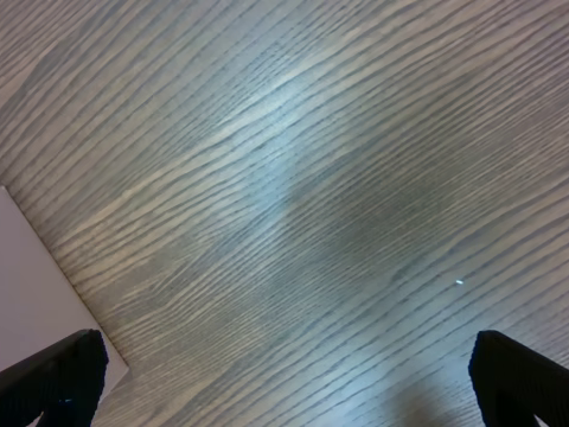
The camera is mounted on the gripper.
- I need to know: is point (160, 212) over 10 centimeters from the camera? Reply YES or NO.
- YES
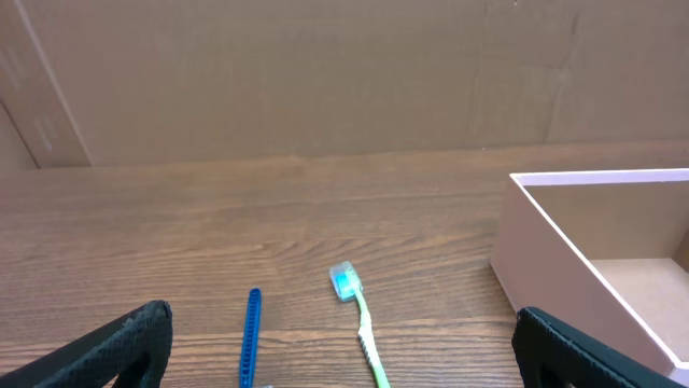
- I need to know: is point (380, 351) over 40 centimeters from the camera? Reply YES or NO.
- NO
